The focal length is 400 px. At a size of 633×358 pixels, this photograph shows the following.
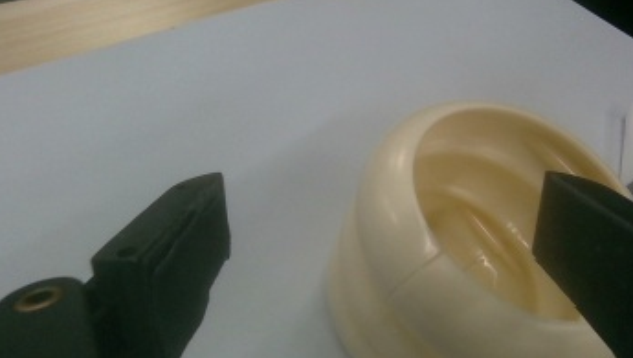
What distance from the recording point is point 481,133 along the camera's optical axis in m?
0.157

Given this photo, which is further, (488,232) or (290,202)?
(290,202)

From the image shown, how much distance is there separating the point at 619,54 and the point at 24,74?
0.495m

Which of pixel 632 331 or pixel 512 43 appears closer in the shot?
pixel 632 331

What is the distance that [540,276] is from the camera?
0.569 ft

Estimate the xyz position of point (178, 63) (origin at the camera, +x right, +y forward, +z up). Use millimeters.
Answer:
(-91, 270, 77)

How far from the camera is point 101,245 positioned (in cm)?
19.5

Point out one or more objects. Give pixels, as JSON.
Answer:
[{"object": "holder", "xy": [466, 252]}]

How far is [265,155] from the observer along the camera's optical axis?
0.238 meters

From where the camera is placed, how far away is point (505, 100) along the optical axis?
0.991 ft

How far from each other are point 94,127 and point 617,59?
1.469ft

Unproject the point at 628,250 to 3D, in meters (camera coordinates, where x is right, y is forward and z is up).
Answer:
(0.056, 0.067, -0.013)

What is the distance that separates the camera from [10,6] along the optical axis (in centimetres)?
30.8

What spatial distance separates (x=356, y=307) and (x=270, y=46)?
0.214 metres

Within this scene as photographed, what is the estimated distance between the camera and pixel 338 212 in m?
0.224

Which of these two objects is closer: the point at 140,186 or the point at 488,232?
the point at 488,232

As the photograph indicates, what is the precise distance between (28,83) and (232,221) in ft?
0.495

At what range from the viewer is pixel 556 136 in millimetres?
146
